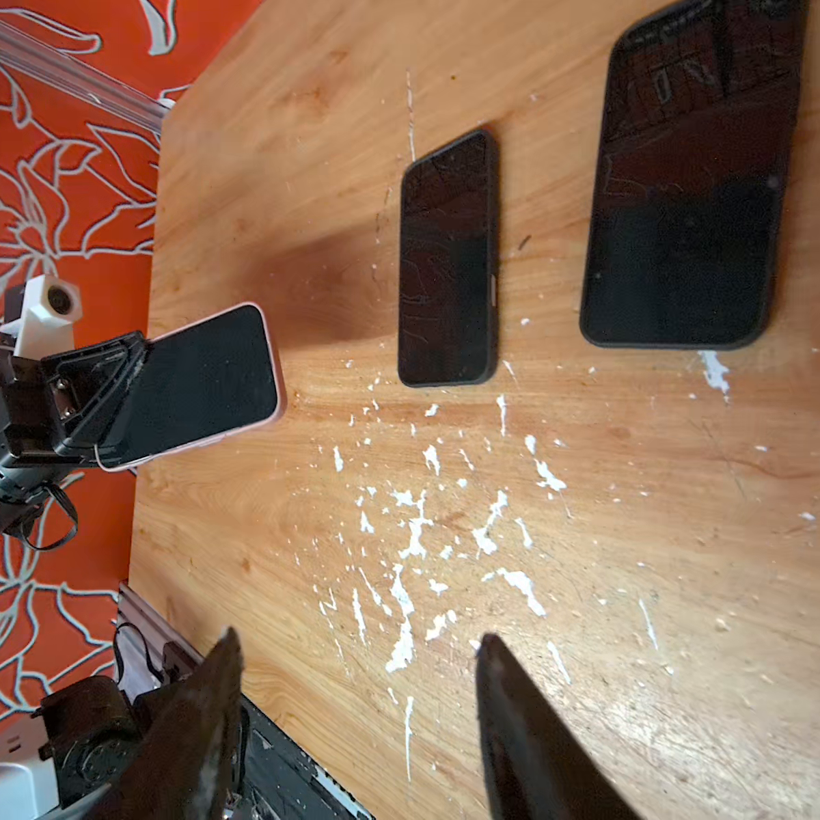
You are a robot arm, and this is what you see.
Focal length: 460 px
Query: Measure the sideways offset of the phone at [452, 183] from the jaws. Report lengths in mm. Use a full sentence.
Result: The left/right displacement of the phone at [452, 183] relative to the tool tip is 65 millimetres right.
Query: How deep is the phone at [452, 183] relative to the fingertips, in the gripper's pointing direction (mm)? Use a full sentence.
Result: In the pointing direction, the distance still to close between the jaws and the phone at [452, 183] is 265 millimetres.
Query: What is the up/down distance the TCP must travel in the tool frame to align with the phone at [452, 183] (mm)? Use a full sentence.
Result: The up/down offset of the phone at [452, 183] from the tool axis, in the end effector's frame, is 69 millimetres up.
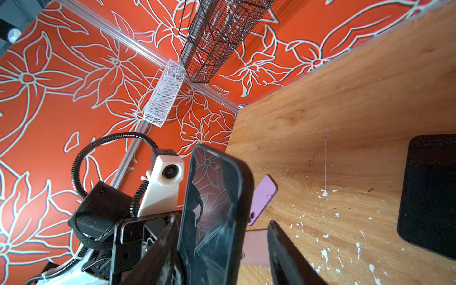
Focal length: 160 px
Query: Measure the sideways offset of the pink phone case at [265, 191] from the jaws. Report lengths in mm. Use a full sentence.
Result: The left/right displacement of the pink phone case at [265, 191] relative to the tool tip is 133 millimetres right.
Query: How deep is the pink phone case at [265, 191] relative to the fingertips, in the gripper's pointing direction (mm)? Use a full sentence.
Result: In the pointing direction, the distance still to close between the jaws and the pink phone case at [265, 191] is 303 millimetres.
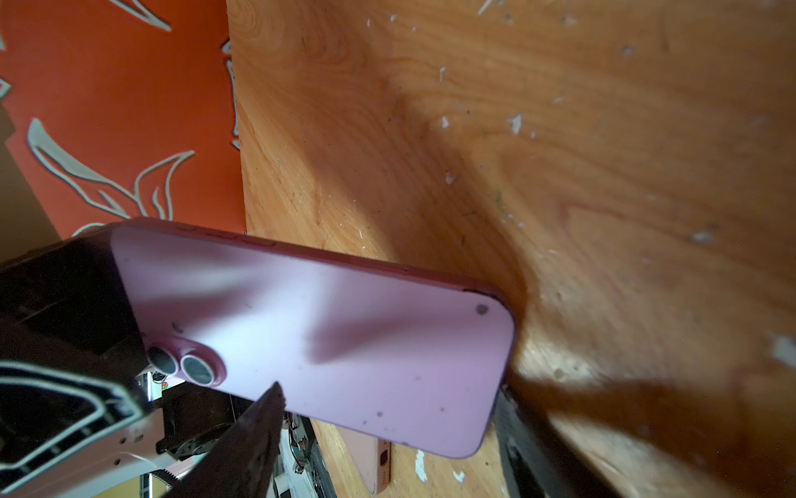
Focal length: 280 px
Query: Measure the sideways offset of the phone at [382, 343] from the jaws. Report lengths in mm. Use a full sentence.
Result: The left/right displacement of the phone at [382, 343] relative to the tool tip is 1 millimetre left.
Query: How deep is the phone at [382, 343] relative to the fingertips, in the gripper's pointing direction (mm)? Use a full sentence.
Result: In the pointing direction, the distance still to close between the jaws and the phone at [382, 343] is 7 millimetres.
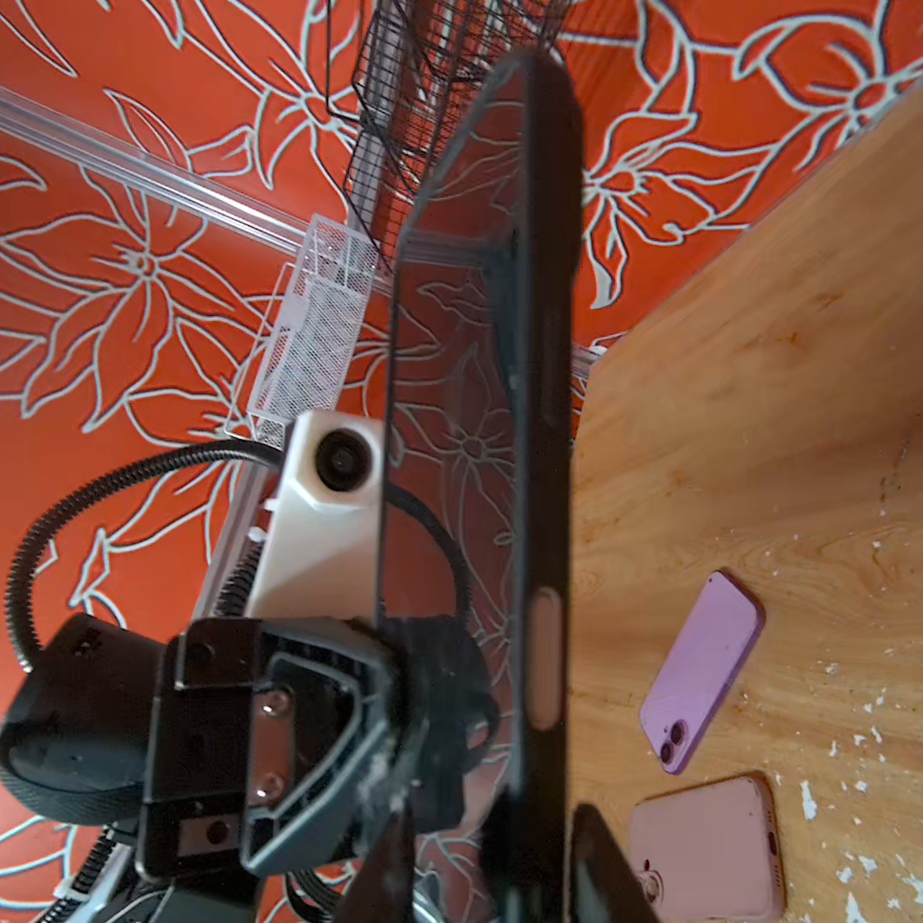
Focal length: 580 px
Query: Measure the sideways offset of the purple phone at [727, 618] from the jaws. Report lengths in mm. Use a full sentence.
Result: The left/right displacement of the purple phone relative to the tool tip is 185 millimetres right.
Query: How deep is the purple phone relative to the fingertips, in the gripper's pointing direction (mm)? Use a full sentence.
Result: In the pointing direction, the distance still to close between the jaws and the purple phone is 298 millimetres.
